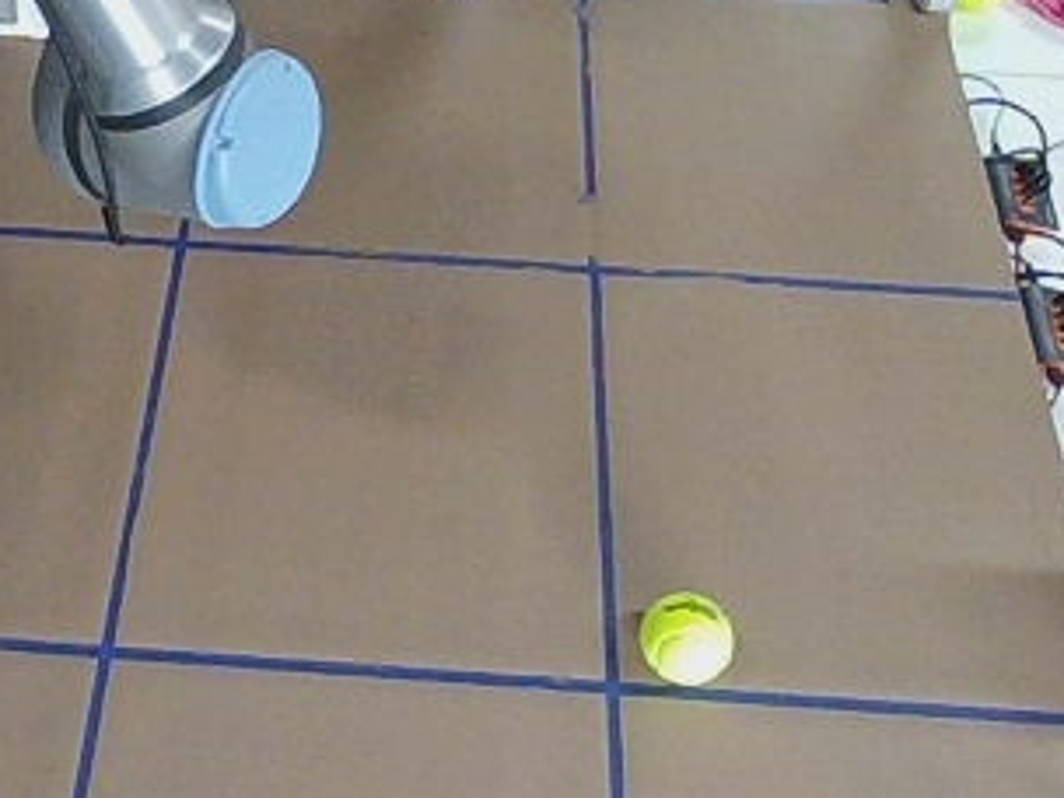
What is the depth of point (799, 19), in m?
1.439
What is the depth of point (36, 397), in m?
1.158
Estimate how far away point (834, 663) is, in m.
1.022
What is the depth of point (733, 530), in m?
1.085
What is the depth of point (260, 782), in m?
0.967
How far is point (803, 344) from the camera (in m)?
1.190
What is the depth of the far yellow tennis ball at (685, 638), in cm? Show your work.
True span ≈ 6.8 cm
Edges: (653, 606), (717, 670)
Span in the image = √((717 − 653)² + (670 − 606)²) = 91 px
Focal length ≈ 1290 px
Distance from the camera = focal length × true span / span in the image = 1290 × 6.8 / 91 = 96.4 cm
